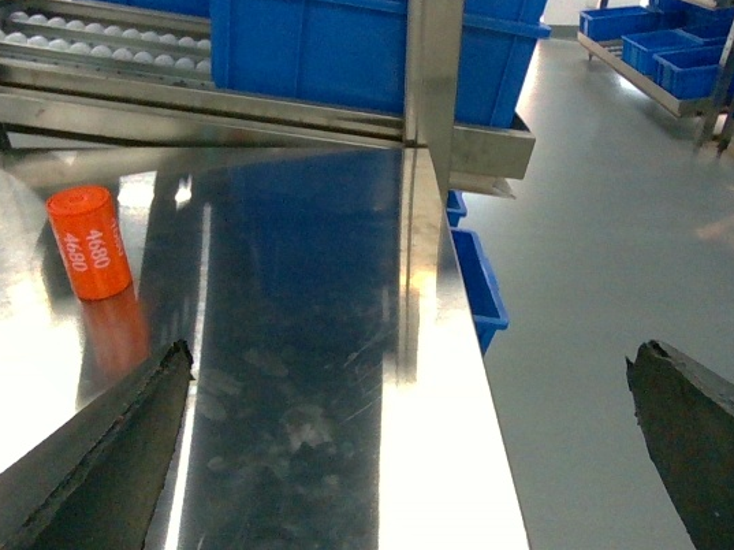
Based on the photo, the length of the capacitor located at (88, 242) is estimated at 94 millimeters.
